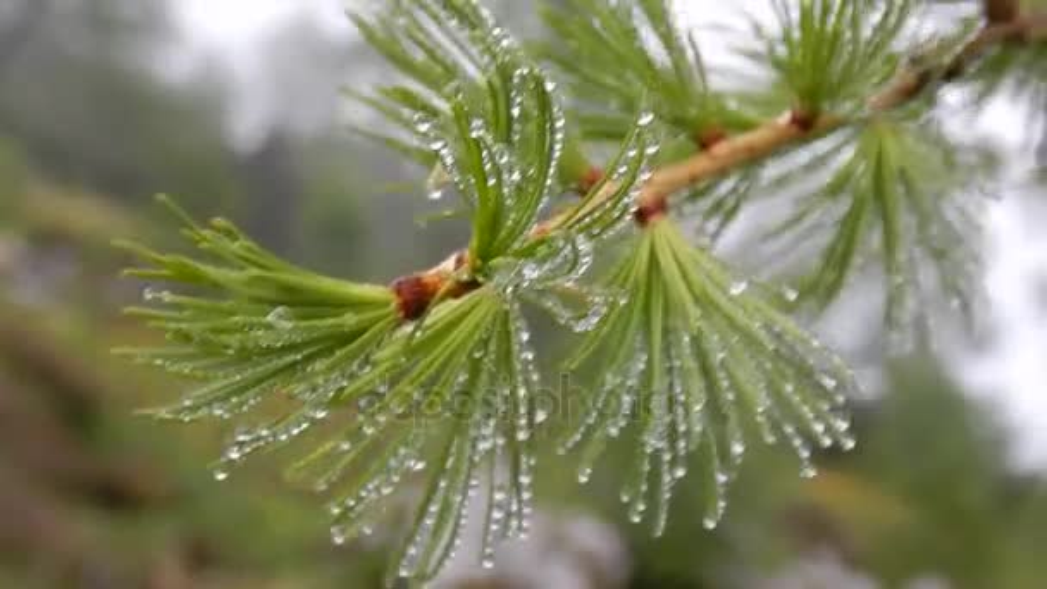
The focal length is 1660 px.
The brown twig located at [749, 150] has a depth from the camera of 0.161 m.
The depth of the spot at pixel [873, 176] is 0.175 m.
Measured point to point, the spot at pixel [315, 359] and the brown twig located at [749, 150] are 0.051 m apart.
